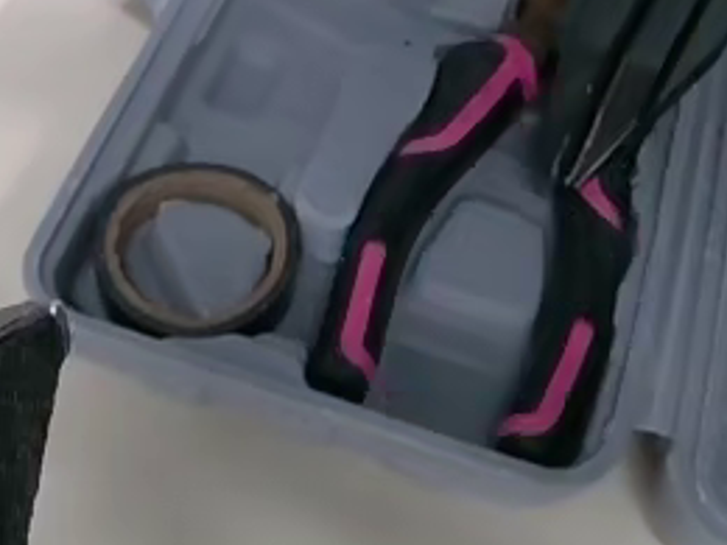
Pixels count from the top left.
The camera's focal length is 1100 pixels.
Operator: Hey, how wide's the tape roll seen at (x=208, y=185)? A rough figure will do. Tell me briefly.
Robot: The true width of the tape roll seen at (x=208, y=185) is 4 cm.
